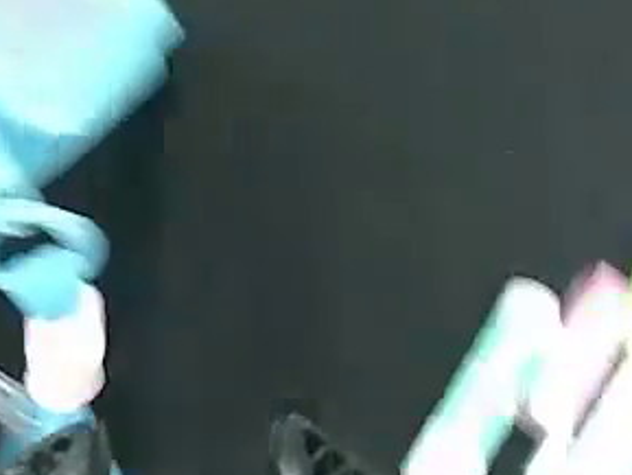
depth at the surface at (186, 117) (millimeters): 336
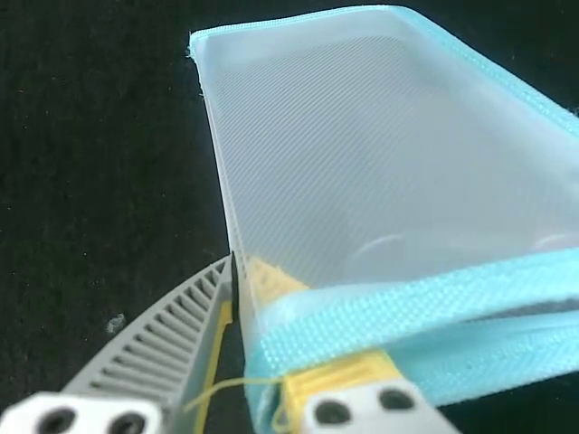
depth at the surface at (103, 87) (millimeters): 305
